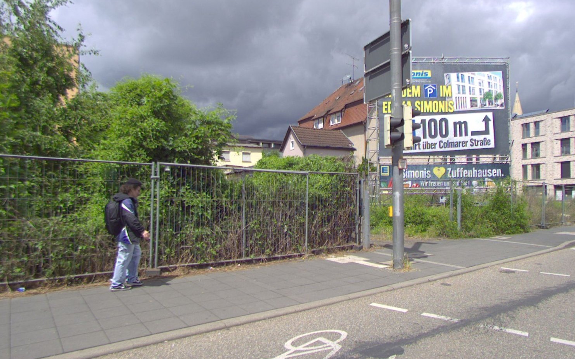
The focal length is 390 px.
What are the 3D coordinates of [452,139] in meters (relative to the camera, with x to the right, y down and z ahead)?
(7.38, -1.70, 17.06)

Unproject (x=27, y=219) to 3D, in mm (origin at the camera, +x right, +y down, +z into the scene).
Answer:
(-4269, 641, 6449)

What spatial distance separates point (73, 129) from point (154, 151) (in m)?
1.85

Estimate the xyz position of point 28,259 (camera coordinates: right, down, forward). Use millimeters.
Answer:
(-3870, 1151, 5869)

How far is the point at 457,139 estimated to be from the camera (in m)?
17.0

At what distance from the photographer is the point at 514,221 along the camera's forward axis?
46.1 feet

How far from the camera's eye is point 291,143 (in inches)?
1199

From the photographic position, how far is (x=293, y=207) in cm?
896

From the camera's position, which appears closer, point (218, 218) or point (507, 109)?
point (218, 218)

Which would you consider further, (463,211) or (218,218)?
(463,211)

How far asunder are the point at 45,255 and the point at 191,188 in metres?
2.93

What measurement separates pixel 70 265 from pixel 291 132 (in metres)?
24.9

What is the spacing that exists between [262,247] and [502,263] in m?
5.25

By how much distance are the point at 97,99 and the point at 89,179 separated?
9.39 feet

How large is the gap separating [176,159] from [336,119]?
3432cm

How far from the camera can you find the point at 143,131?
7384mm

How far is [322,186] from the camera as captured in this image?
32.3ft

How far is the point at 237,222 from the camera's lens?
803 cm

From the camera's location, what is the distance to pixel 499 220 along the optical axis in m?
14.2

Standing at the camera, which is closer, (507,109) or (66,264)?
(66,264)

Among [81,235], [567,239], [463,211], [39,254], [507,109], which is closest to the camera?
[39,254]

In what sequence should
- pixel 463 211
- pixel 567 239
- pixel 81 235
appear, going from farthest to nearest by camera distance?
pixel 463 211 → pixel 567 239 → pixel 81 235

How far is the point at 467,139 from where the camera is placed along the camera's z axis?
56.0 feet
